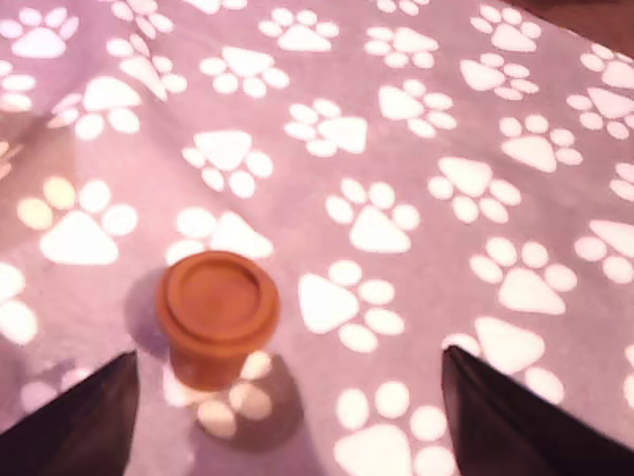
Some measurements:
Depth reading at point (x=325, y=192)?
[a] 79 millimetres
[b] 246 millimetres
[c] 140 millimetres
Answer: [b]
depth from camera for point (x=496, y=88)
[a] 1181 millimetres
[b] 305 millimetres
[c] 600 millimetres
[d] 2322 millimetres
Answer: [b]
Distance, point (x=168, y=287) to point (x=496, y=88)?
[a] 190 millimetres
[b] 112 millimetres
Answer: [a]
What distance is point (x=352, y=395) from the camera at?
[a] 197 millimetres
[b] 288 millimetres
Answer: [a]
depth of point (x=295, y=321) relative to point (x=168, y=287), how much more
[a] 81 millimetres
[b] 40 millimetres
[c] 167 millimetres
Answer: [b]
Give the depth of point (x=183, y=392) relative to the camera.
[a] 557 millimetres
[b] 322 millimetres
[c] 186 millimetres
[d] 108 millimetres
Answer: [c]
